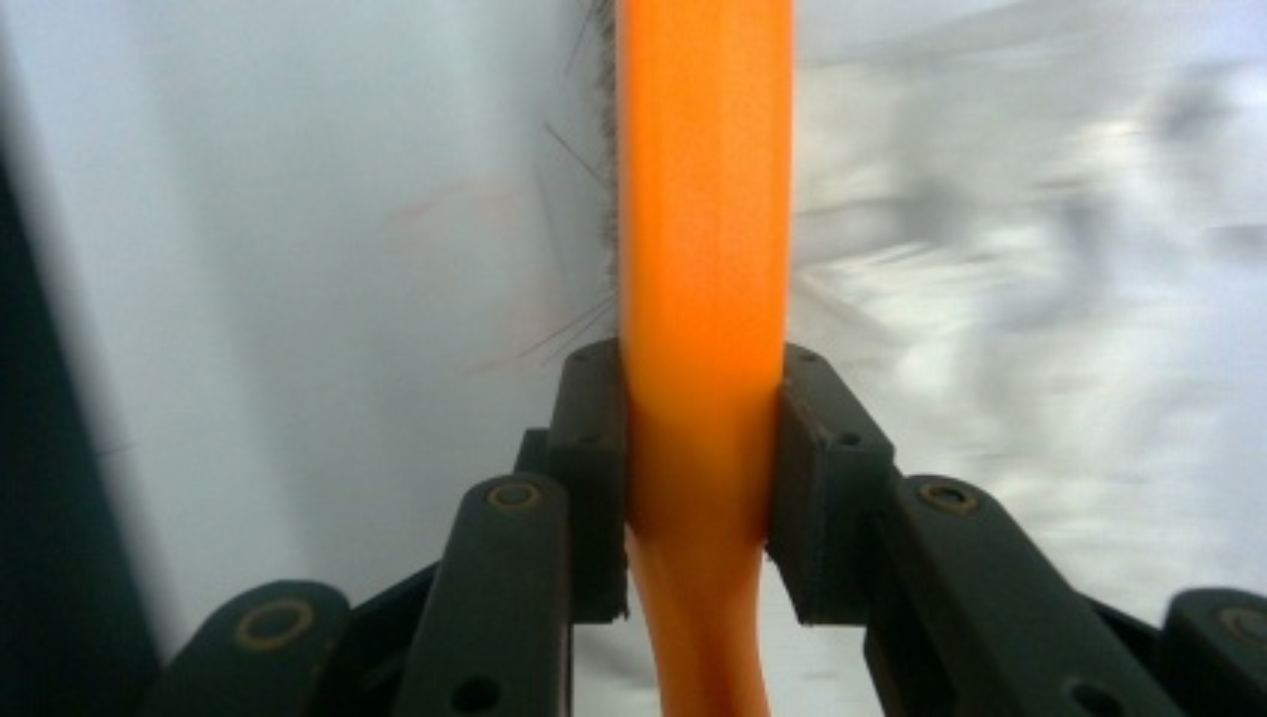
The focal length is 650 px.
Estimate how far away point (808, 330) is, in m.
0.160
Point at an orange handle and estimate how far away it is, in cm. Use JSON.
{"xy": [700, 49], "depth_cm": 7.8}
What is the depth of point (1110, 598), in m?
0.164
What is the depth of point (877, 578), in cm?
7.5
